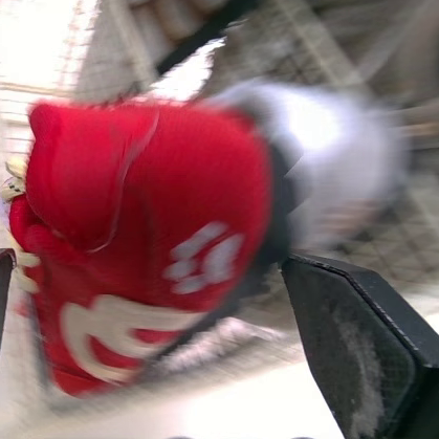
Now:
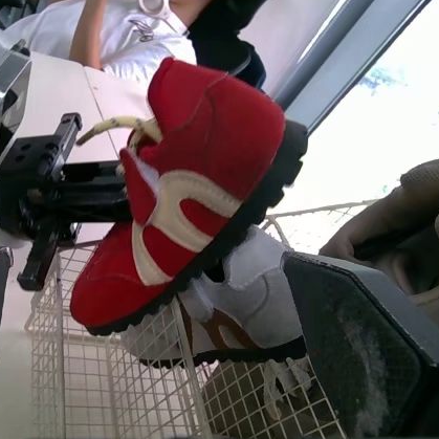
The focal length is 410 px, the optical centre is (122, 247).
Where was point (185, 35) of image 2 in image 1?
out of view
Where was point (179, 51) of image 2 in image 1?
out of view
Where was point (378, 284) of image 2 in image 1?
on the gripper
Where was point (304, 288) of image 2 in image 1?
on the gripper
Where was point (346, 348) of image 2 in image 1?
on the gripper
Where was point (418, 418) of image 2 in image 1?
on the gripper
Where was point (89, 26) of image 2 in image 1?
out of view
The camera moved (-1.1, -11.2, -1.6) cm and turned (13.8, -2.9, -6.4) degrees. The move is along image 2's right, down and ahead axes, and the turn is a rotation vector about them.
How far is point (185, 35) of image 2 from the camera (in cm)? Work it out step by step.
In image 1: out of view, so can't triangulate
Depth ≈ 93.2 cm
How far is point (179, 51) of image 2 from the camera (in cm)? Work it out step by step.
In image 1: out of view, so can't triangulate
Depth ≈ 89.0 cm
